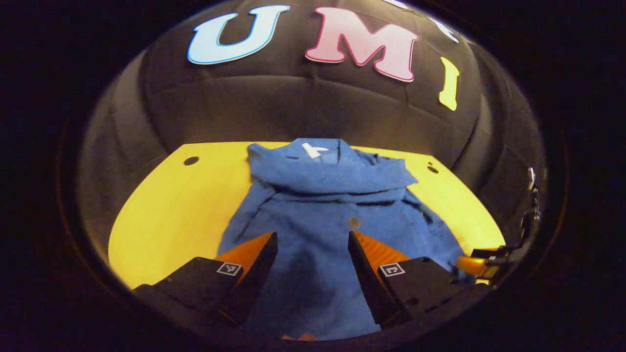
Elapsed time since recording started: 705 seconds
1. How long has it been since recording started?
705 seconds
2. Say the depth of pixel column 306, row 286.
15.7 cm
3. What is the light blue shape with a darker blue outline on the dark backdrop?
A letter U
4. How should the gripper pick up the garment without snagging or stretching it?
Pinch a fold of the fabric gently and lift it slowly so it doesn't snag or stretch.
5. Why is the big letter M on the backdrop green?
It isn't green; it's pink.
6. Estimate depth: the table at column 181, row 206.
23.6 cm
7. How far off is the table at column 181, row 206 from the shirt at column 323, row 215?
29.5 cm
8. depth from camera for the shirt at column 323, row 215
26.7 cm
